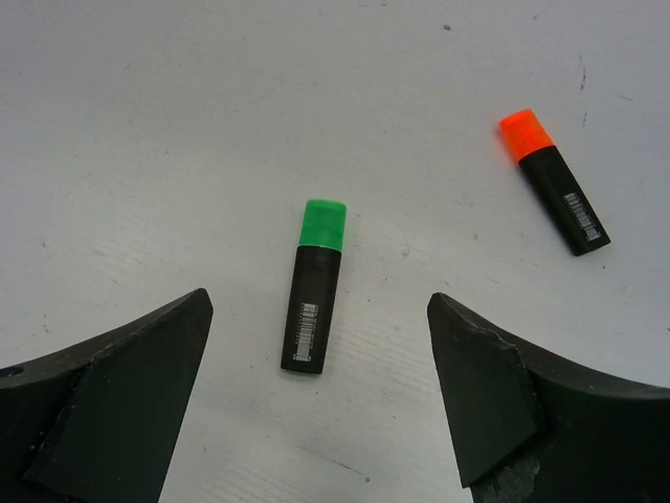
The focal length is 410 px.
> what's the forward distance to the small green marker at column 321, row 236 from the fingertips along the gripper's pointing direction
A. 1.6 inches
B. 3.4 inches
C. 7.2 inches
B.
